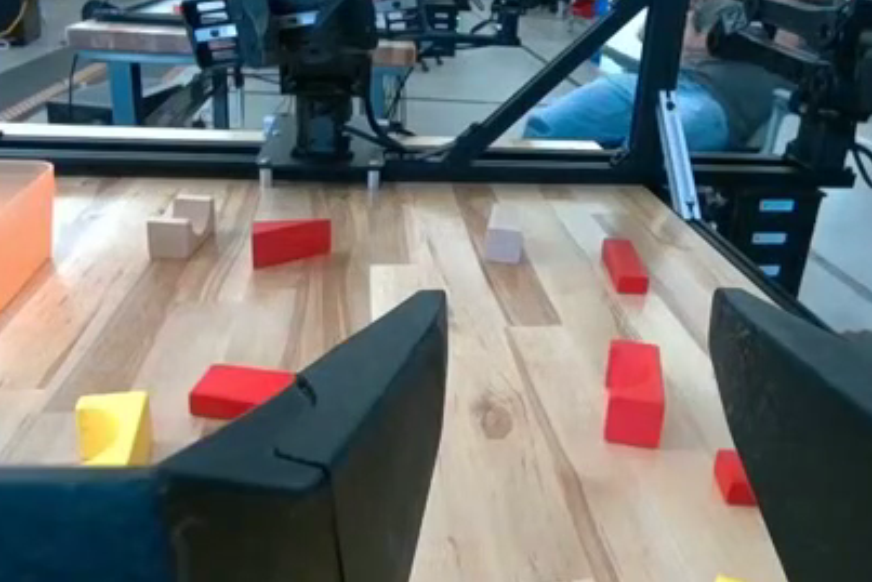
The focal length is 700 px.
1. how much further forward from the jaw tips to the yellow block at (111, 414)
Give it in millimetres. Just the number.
172
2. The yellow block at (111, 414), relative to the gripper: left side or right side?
left
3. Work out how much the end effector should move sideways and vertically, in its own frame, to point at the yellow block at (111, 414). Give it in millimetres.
203 left and 146 down
